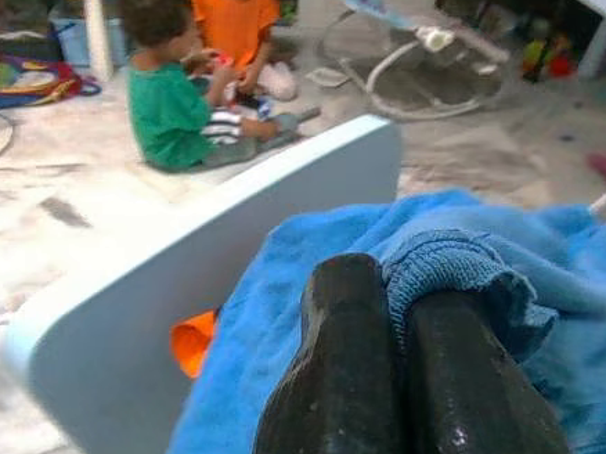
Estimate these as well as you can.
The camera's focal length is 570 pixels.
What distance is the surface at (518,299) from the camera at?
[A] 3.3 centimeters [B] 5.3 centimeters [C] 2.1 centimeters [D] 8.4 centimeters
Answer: D
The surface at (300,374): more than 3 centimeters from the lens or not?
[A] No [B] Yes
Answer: B
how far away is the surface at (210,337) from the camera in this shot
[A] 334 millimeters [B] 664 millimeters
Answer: A
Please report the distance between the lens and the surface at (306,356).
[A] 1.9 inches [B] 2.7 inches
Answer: B
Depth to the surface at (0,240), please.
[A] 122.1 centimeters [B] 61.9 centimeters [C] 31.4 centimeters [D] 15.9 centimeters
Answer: A
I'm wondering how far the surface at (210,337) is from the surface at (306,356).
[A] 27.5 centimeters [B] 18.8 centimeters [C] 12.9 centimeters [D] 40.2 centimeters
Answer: A
